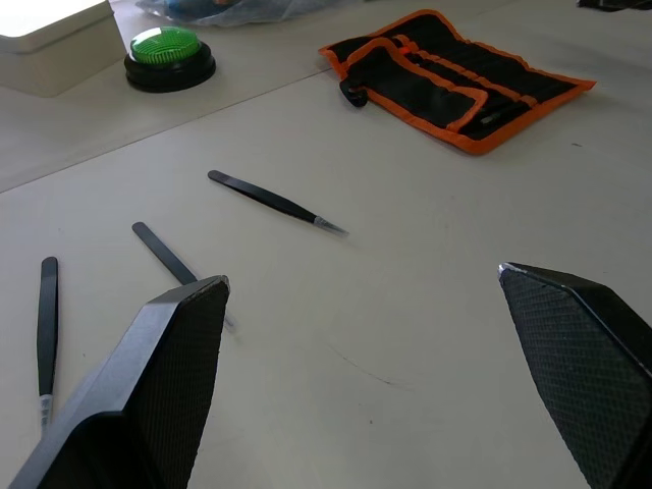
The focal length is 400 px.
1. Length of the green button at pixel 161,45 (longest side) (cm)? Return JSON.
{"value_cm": 6}
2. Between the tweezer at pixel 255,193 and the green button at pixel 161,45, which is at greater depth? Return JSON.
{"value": "green button"}
